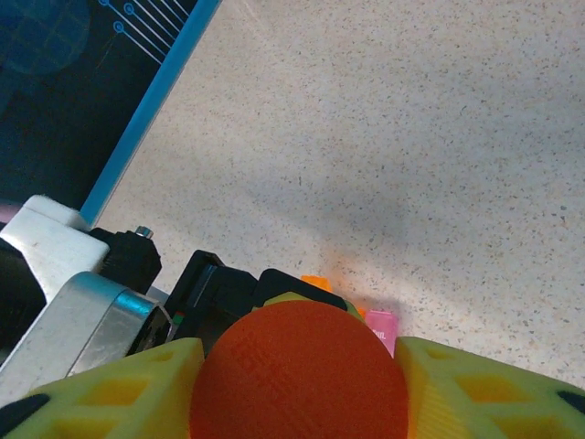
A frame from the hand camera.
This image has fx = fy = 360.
### camera to the spot at 280,340 distance pls
I need it in centimeters.
The camera is 8 cm from the spot at 280,340.

### camera to the spot at 249,46 distance pls
I need it in centimeters.
The camera is 57 cm from the spot at 249,46.

### camera to the spot at 111,140 distance pls
I need it in centimeters.
The camera is 67 cm from the spot at 111,140.

### camera to the spot at 430,335 distance pls
I need it in centimeters.
The camera is 33 cm from the spot at 430,335.

### camera to the spot at 409,422 distance pls
I need it in centimeters.
The camera is 8 cm from the spot at 409,422.

